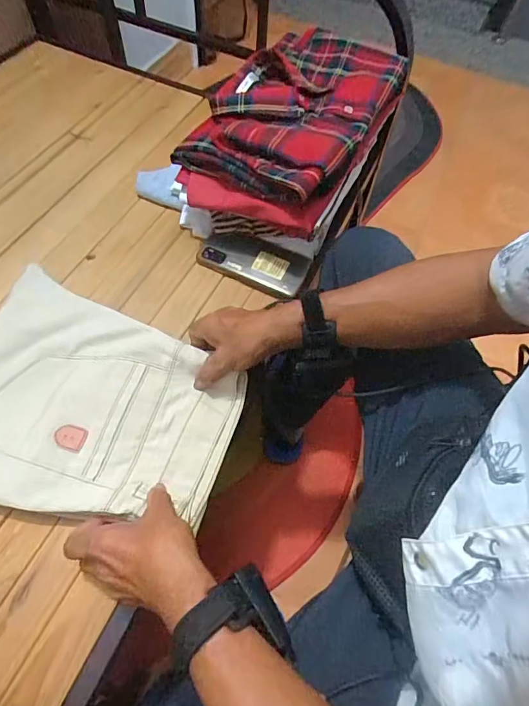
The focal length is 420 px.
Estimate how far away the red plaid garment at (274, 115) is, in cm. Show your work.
Endpoints: (334, 34), (247, 193)
Real size ≈ 26.1 cm
Size in the image = √((334 − 247)² + (193 − 34)²) = 181 px
Distance from the camera = focal length × real size ÷ size in the image = 420 × 26.1 ÷ 181 = 60.6 cm
